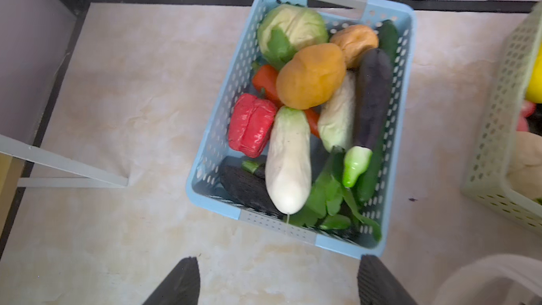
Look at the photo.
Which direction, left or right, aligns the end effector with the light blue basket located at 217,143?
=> left
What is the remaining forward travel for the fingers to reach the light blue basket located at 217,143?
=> approx. 8.7 in
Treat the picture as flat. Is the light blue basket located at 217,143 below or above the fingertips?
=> above
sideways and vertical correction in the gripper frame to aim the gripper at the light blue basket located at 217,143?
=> 2.7 in left, 3.2 in down
